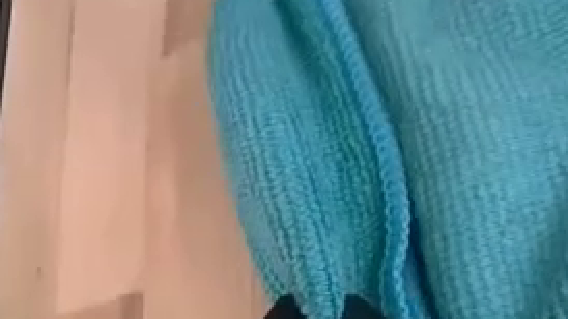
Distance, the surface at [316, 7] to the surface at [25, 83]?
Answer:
16.1 cm
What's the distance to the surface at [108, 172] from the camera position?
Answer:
21.0 cm
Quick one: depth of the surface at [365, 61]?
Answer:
13.0 cm
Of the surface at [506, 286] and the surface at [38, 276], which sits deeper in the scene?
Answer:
The surface at [38, 276]
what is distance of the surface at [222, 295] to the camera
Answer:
16.2 cm
